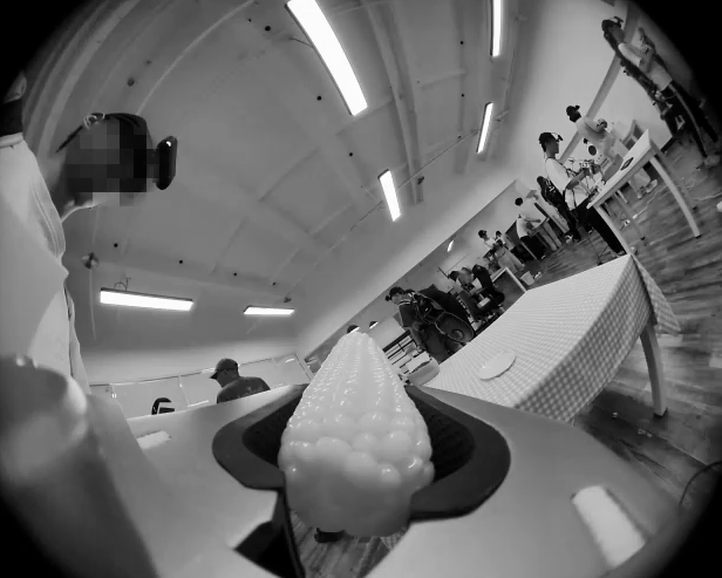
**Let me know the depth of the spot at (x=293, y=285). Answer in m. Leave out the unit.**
4.55

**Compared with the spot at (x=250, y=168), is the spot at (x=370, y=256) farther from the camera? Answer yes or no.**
yes

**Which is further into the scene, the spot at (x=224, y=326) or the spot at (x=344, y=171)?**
spot at (x=224, y=326)

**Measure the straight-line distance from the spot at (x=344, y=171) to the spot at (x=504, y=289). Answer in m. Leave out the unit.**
4.27

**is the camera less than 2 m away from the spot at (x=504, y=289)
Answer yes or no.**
no

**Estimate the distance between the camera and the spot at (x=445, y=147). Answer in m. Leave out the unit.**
3.13

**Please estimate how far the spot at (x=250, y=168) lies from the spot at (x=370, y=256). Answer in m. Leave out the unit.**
3.36

